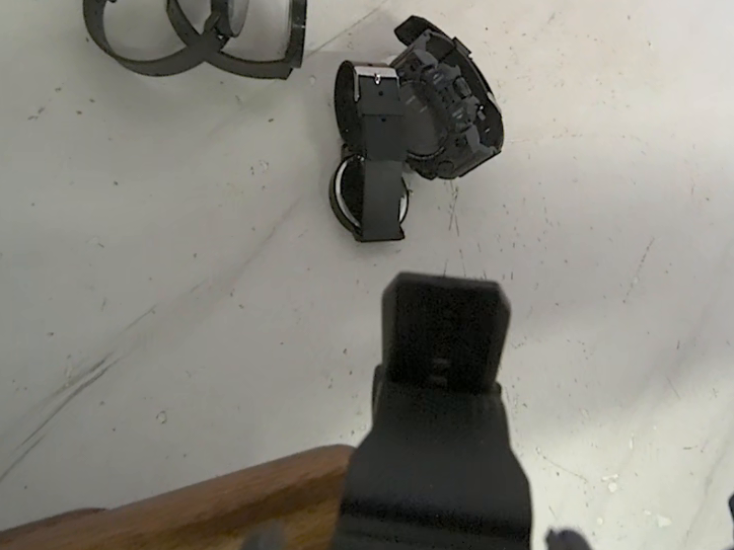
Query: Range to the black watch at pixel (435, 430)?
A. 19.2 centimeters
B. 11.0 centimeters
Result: B. 11.0 centimeters
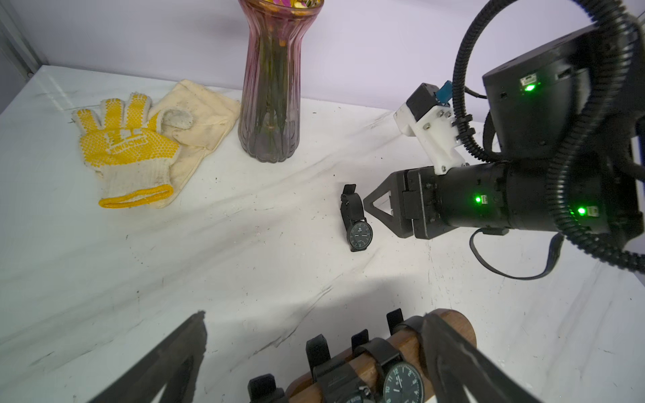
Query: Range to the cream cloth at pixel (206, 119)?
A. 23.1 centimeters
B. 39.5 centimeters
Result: B. 39.5 centimeters
